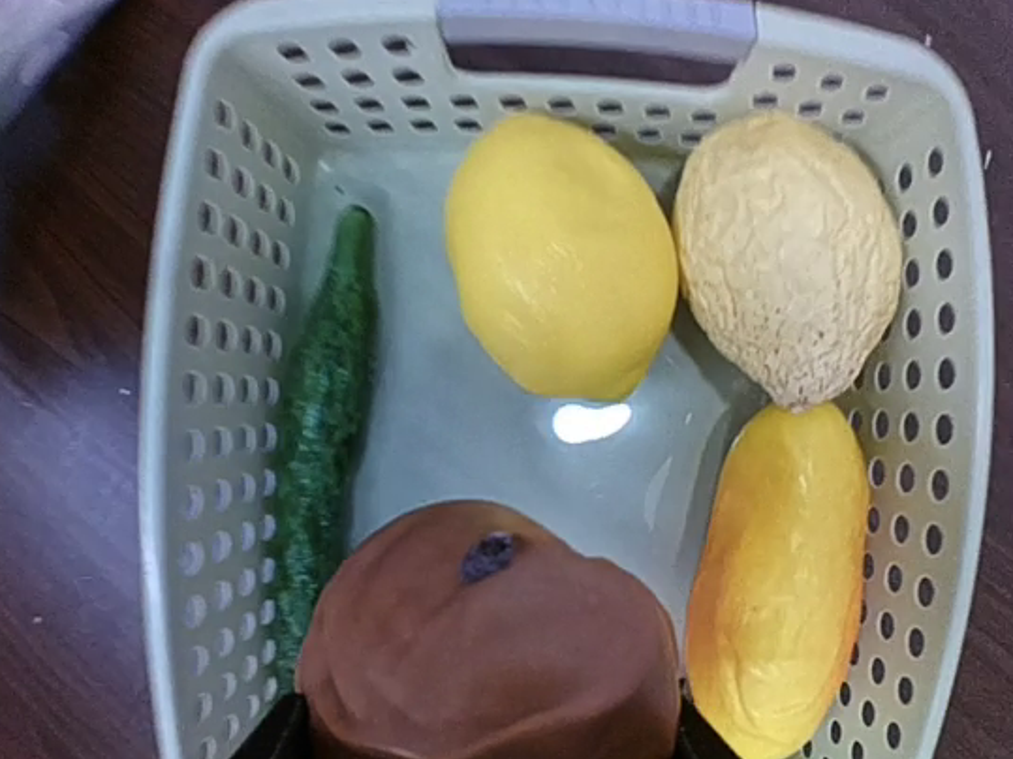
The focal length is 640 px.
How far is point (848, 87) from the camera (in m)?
0.139
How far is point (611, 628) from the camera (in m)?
0.075
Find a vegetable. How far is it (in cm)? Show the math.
Position in the image: (331, 365)
Opposite edges: (281, 441), (359, 454)
Size in pixels = √((359 − 281)² + (454 − 441)²) = 79 px
Physical size ≈ 2.5 cm
Distance = focal length × physical size ÷ size in pixels = 640 × 2.5 ÷ 79 = 20.3 cm
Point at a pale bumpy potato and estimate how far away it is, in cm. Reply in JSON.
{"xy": [782, 216], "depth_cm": 14.3}
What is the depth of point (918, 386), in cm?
15.1
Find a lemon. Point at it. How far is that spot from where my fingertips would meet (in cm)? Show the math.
Where the fingertips would meet: at (487, 731), depth ≈ 9.2 cm
Lemon: at (562, 252), depth ≈ 15.9 cm
Forward = object depth − fingertip depth = 15.9 − 9.2 = 6.7 cm
Right of the fingertips ≈ 2.0 cm
Down from the fingertips ≈ -9.0 cm
Total distance = √(forward² + right² + down²) = √(6.7² + 2.0² + (-9.0)²) = 11.4 cm
